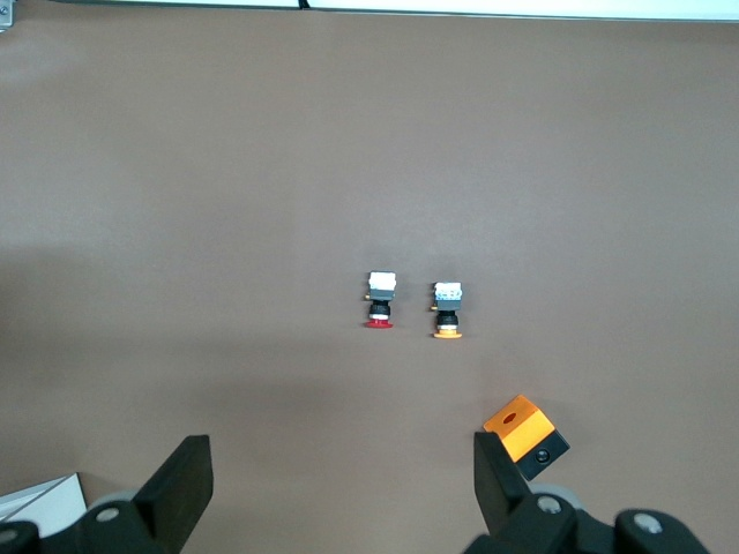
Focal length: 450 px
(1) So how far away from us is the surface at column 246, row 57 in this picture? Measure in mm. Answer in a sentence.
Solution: The distance between the lens and the surface at column 246, row 57 is 630 millimeters.
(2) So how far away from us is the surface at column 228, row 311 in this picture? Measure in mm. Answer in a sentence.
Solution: The distance between the lens and the surface at column 228, row 311 is 633 millimeters.
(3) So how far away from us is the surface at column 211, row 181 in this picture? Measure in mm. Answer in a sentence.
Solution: The distance between the lens and the surface at column 211, row 181 is 631 millimeters.
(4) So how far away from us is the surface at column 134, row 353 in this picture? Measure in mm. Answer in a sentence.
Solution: The distance between the lens and the surface at column 134, row 353 is 633 millimeters.
